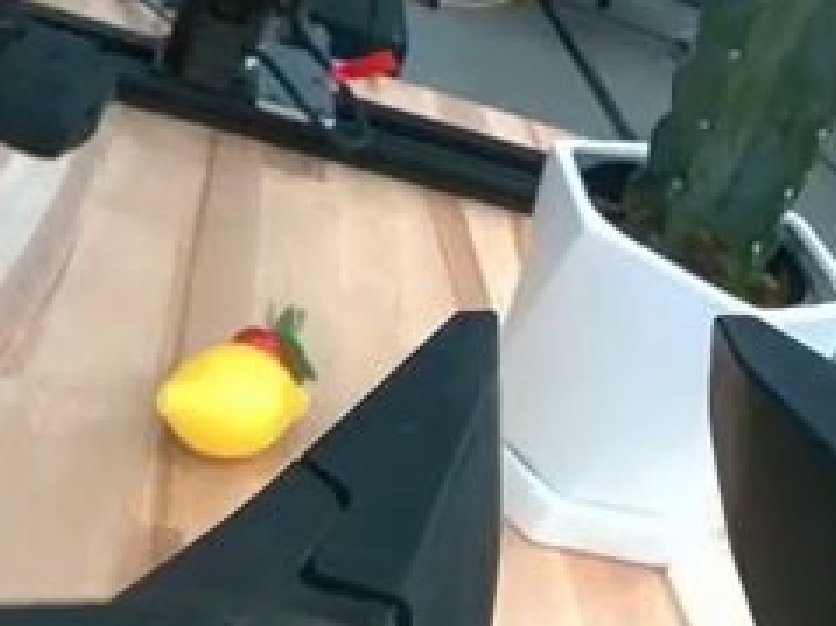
- i need the depth for the yellow lemon near [232, 400]
a) 67.5 cm
b) 43.0 cm
- b
- How far does the camera sit from the white pot near [606, 326]?
a) 44.2 cm
b) 28.1 cm
- a
- is the yellow lemon near [232, 400] thinner than 6.6 cm across
a) Yes
b) No
- a
